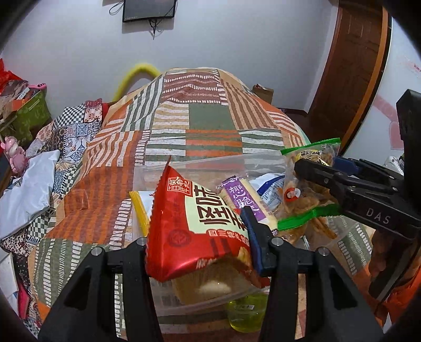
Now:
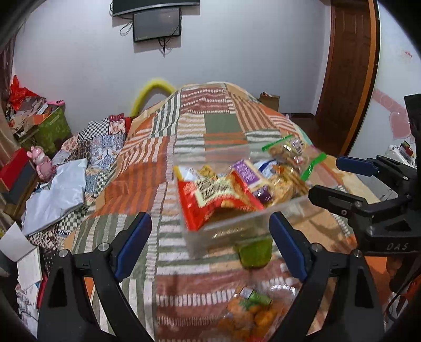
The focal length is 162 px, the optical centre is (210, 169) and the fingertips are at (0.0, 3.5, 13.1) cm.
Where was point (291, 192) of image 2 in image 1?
[304, 230]
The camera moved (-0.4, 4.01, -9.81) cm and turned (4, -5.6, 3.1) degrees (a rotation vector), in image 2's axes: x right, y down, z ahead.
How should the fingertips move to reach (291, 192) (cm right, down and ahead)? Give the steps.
In image 1: (304, 230)
Lens distortion: too large to triangulate
Depth ≈ 23.9 cm
Right of the camera ≈ 13.1 cm
Down from the camera ≈ 3.8 cm
From the fingertips = (right, down, depth) − fingertips = (13.1, 3.8, 23.9) − (0.0, 3.5, 13.1) = (13.1, 0.3, 10.8) cm
Between the fingers? no
